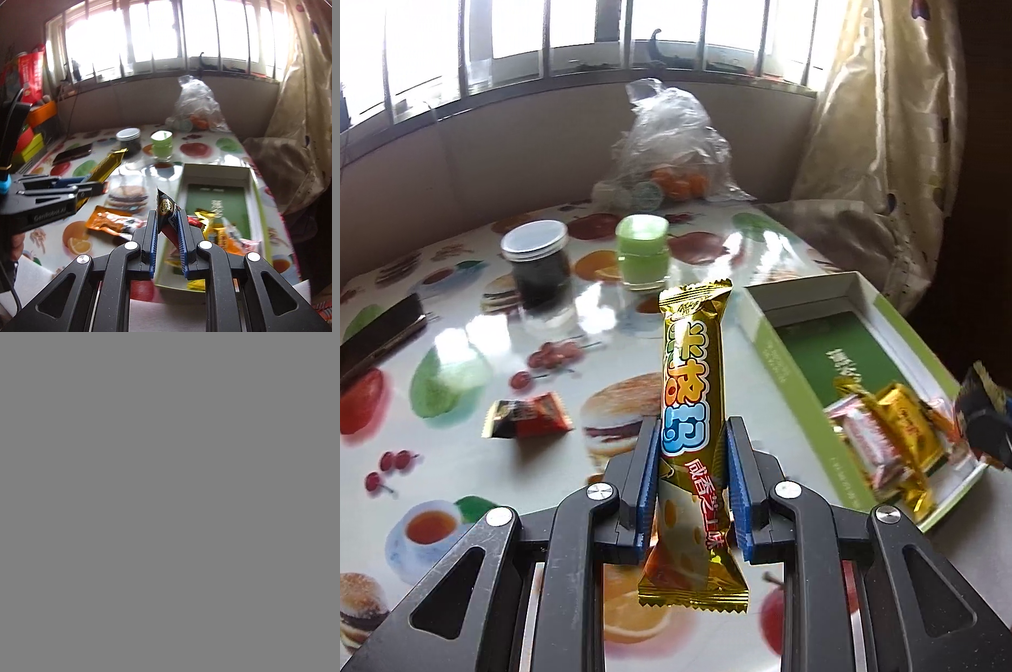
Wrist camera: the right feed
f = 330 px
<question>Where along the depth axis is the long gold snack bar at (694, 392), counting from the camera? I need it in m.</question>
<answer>0.114 metres</answer>
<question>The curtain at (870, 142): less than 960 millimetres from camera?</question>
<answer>yes</answer>
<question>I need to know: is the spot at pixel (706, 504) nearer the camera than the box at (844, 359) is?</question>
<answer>yes</answer>
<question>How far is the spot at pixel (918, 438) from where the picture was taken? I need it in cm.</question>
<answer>19.9 centimetres</answer>
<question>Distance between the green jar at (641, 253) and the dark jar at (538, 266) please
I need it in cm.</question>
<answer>10.6 centimetres</answer>
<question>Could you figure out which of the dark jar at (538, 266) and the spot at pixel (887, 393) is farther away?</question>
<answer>the dark jar at (538, 266)</answer>
